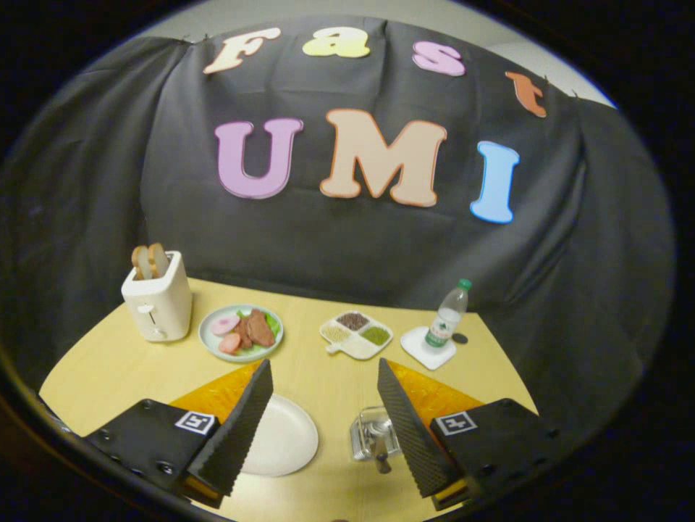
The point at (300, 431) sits 28.5 cm from the camera.
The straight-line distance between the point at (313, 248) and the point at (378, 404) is 55.6 cm.
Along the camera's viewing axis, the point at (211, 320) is 52.3 cm out.
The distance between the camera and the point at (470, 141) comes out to 59.3 cm.
